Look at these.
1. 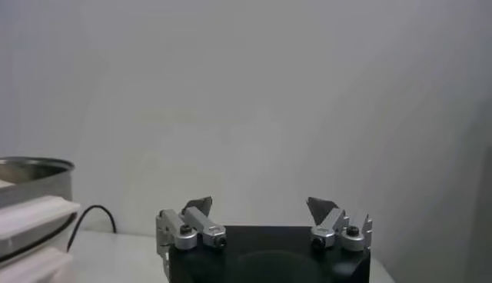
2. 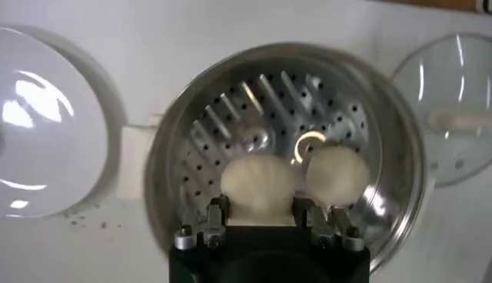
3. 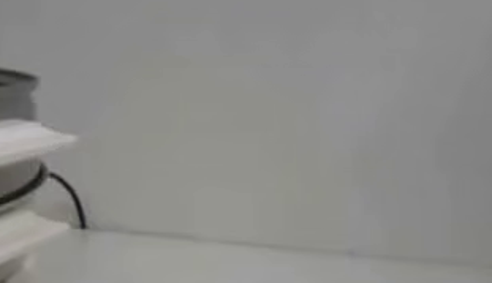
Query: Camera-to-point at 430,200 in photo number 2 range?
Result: approximately 528 mm
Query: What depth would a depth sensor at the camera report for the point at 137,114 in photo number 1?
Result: approximately 613 mm
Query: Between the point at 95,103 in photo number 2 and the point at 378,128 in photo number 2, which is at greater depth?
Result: the point at 95,103 in photo number 2
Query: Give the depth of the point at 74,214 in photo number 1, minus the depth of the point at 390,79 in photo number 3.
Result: -275 mm
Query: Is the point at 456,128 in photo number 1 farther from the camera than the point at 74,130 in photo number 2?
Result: yes
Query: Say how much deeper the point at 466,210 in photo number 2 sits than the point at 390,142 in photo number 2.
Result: approximately 242 mm
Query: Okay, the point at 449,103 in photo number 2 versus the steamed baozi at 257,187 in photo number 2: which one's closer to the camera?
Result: the steamed baozi at 257,187 in photo number 2
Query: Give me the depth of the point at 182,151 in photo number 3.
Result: approximately 695 mm
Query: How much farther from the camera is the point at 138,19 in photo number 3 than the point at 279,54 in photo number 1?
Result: 127 mm
